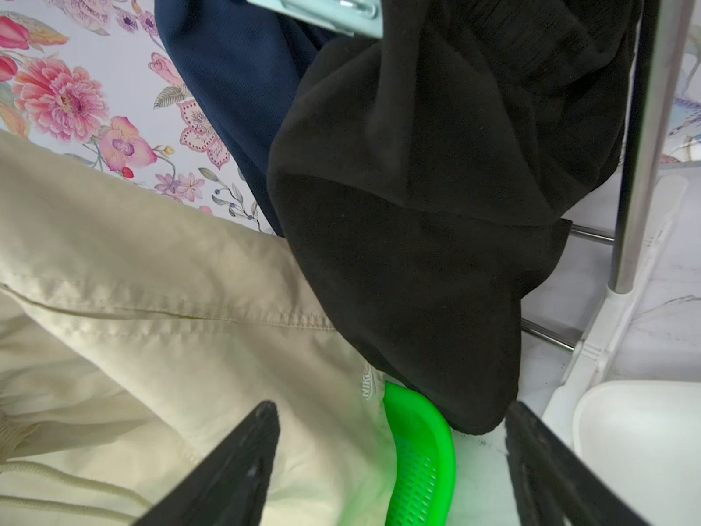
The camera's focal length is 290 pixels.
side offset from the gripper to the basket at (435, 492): Right: 0.041 m
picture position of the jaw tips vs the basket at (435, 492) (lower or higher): Higher
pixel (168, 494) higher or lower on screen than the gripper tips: Lower
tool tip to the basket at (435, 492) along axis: 0.086 m
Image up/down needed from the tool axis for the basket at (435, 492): Down
